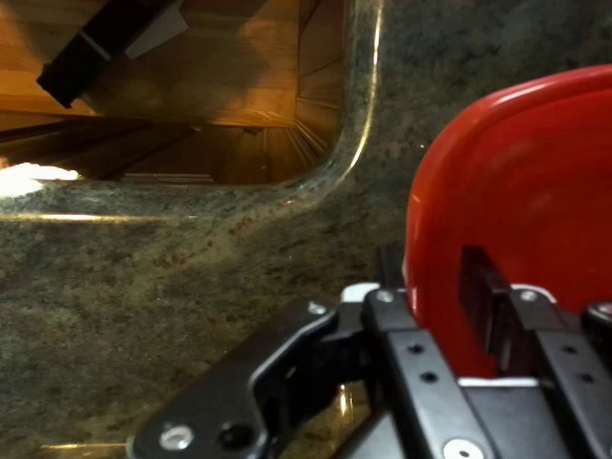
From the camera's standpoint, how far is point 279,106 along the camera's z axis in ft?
3.482

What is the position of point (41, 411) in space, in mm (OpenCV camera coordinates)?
(-150, 104, 280)

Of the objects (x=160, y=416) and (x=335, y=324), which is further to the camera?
(x=335, y=324)

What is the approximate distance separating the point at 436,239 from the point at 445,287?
0.020m

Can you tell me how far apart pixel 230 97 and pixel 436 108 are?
865 millimetres

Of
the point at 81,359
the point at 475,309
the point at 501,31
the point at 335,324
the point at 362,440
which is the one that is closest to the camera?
the point at 362,440

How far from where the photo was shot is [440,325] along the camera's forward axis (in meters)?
0.171

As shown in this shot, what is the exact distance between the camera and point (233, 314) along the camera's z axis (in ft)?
0.895

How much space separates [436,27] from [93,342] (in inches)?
9.88

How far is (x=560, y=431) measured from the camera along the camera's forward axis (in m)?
0.080

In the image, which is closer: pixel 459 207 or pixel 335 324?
pixel 335 324

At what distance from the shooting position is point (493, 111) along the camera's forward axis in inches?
5.83

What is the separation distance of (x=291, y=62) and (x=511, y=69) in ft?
2.817

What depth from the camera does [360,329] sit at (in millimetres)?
120

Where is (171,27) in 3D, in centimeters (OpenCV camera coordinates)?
(-27.9, -42.4, 101.0)

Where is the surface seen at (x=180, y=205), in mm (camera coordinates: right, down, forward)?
(-66, -13, 256)

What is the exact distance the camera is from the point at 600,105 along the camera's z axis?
0.151m

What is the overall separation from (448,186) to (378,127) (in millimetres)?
102

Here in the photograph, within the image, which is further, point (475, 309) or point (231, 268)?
point (231, 268)

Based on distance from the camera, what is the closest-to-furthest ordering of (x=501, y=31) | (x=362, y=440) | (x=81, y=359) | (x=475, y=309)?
(x=362, y=440), (x=475, y=309), (x=501, y=31), (x=81, y=359)

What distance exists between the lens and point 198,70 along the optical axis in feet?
3.396

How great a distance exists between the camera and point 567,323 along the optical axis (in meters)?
0.114

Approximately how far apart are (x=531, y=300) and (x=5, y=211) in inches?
9.74
